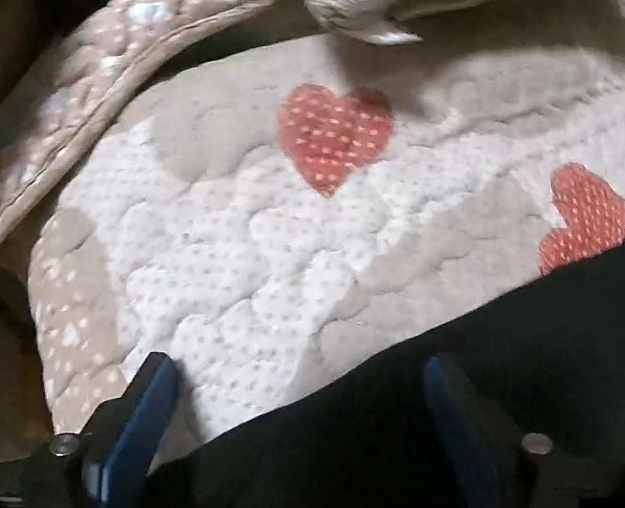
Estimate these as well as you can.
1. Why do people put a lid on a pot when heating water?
To make it heat up faster.
2. Please estimate how far the spot at (293, 83) lies from the spot at (575, 64). I need it in cm.
17.7 cm.
3. Estimate how far from the lens the spot at (138, 362) is. I need it in cm.
11.7 cm.
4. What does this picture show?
It shows a quilted fabric in white and beige with red dotted hearts, partly covered by something black, with two gripper fingers at the bottom.
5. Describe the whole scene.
A quilted cloth with white and beige areas, small dots and red hearts fills most of the view. Something plain and black covers the lower right, and a folded or raised edge of similar patterned fabric is at the upper left. Two dark gripper fingers with blue inner sides reach in from the bottom corners.
